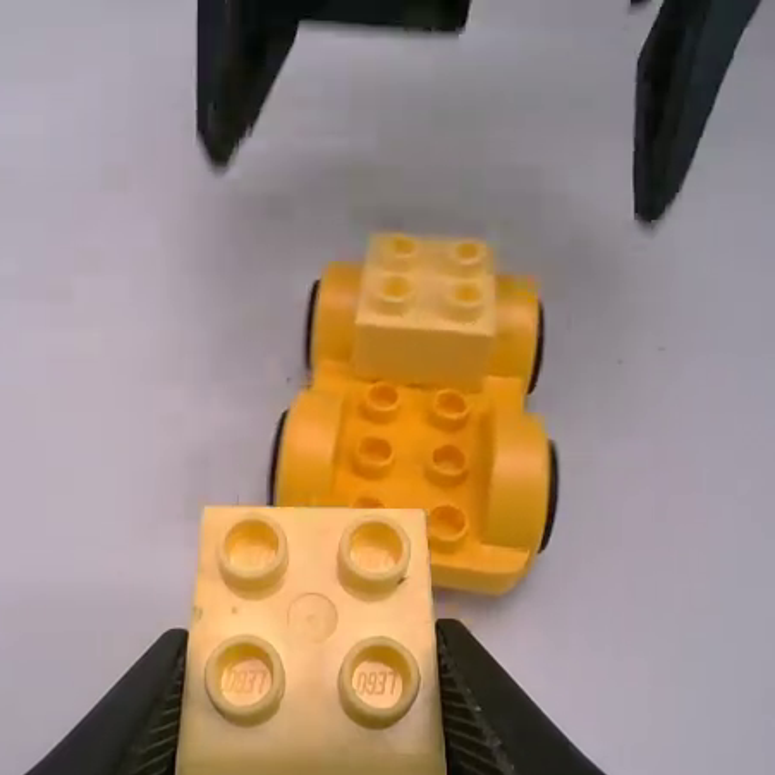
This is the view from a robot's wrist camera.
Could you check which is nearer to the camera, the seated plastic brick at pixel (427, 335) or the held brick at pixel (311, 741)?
The held brick is in front.
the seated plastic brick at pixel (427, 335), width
Around 32 mm across.
